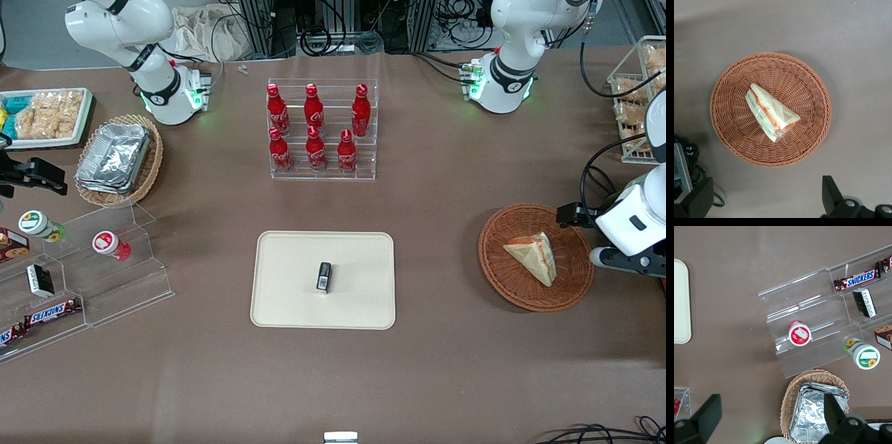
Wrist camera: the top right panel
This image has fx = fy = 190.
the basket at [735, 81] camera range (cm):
46.7
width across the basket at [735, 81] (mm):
288
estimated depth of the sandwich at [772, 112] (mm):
408
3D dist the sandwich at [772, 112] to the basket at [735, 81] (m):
0.135
